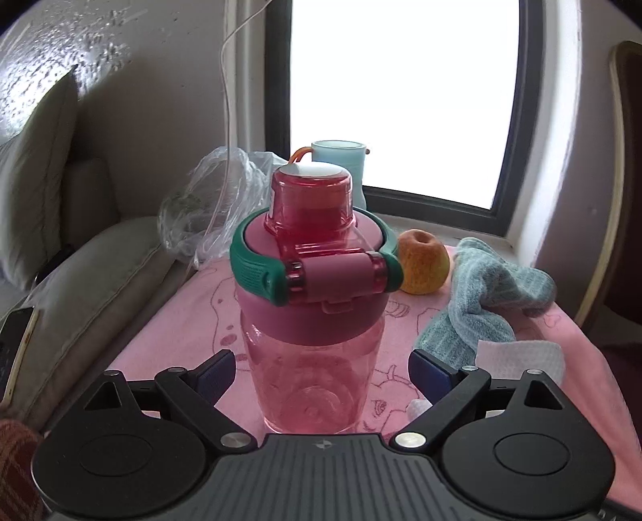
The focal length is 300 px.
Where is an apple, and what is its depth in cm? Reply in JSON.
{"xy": [423, 263], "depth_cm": 32.1}
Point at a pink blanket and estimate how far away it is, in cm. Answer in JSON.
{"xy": [192, 332], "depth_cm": 28.6}
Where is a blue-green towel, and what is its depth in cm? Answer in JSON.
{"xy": [493, 289], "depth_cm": 26.9}
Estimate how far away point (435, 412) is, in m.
0.070
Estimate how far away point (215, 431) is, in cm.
6.2
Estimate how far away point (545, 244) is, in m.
0.362
